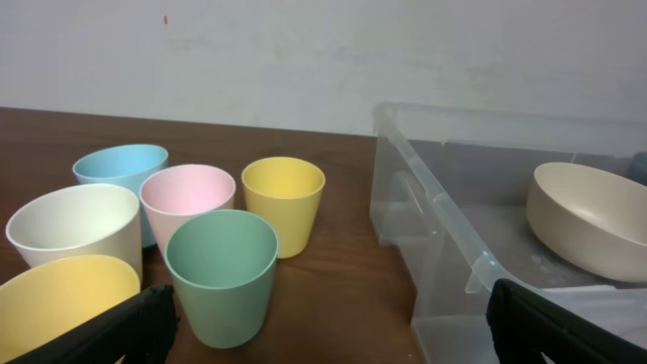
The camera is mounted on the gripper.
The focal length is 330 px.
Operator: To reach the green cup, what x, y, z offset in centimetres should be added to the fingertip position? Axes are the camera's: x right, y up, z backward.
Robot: (-8.5, -2.3, -17.3)
